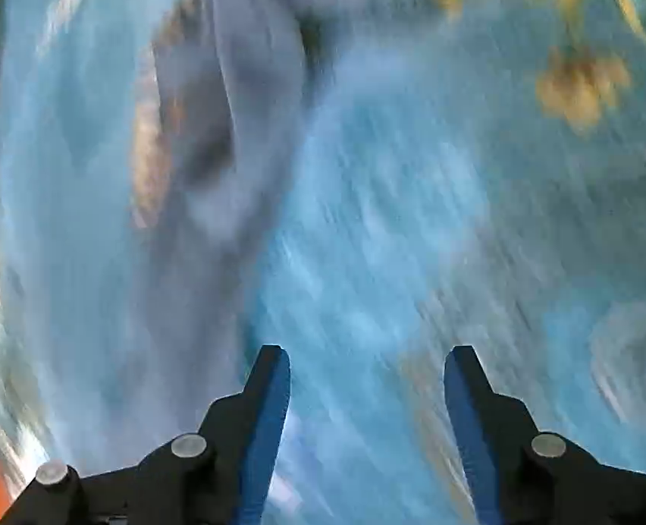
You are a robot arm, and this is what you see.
How much distance separates the camera from the carpet at (630, 189)? (Unit: cm) A rough figure will do.
Answer:
From the lens, the carpet at (630, 189) is about 12 cm away.
Find the distance between point (352, 468) and the camera. (Unit: cm) A rough figure will do.
Answer:
From the viewpoint of this photo, point (352, 468) is 18 cm away.
What's the range from the camera to the garment at (258, 43)? (Unit: cm) A rough figure will do.
Answer:
The garment at (258, 43) sits 20 cm from the camera.
Depth reading at point (250, 293)? (Unit: cm) A rough figure will do.
Answer:
In camera coordinates, point (250, 293) has a depth of 22 cm.
How far do you reckon point (363, 17) is from the carpet at (630, 189)? (Unit: cm) A rough figure will do.
Answer:
In the real scene, point (363, 17) and the carpet at (630, 189) are separated by 12 cm, point to point.
So how far away from us is point (349, 250) in this picture? (Unit: cm) A rough figure will do.
Answer:
In this image, the depth of point (349, 250) is roughly 18 cm.
I'd like to know how much farther point (363, 17) is than point (468, 133) from where the camera is. (Unit: cm) A rough figure will do.
Answer:
In this image, point (363, 17) is behind point (468, 133) by roughly 2 cm.
What's the distance from my viewpoint to point (609, 138)? (Unit: cm) A rough figure will do.
Answer:
Point (609, 138) appears at a camera distance of 12 cm.
